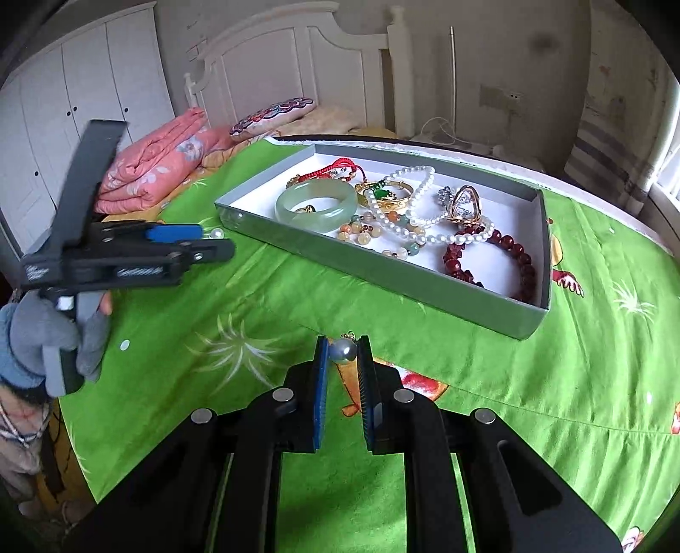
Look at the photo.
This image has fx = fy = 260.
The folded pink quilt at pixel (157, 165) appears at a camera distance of 78.7 cm.
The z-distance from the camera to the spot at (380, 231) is 21.2 cm.
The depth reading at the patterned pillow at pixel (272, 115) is 81.0 cm.
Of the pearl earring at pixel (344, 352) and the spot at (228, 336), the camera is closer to the pearl earring at pixel (344, 352).
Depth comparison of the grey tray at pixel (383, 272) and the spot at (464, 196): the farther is the spot at (464, 196).
